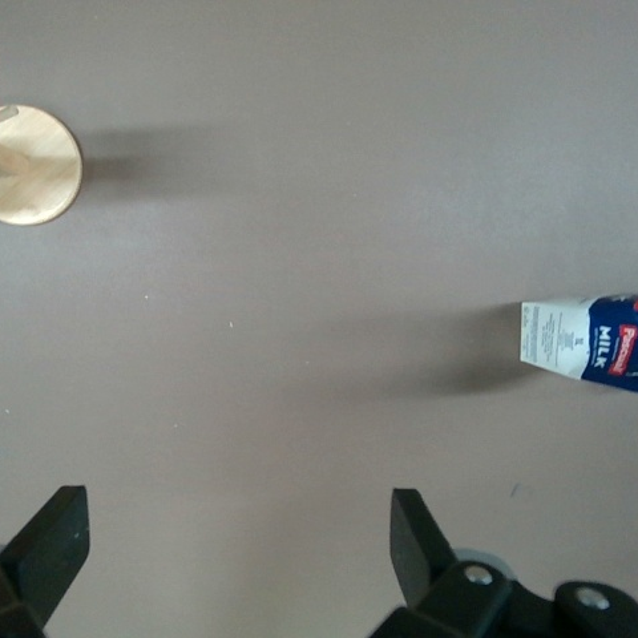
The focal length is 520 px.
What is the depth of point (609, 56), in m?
0.580
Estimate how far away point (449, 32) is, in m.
0.567
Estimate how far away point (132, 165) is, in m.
0.565
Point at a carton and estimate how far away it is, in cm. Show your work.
Location: (612, 346)
Endpoints: (606, 297), (606, 384)
Apparent size = 384 - 297 = 87 px
Actual size ≈ 8.3 cm
Depth = focal length × actual size / apparent size = 520 × 8.3 / 87 = 49.6 cm
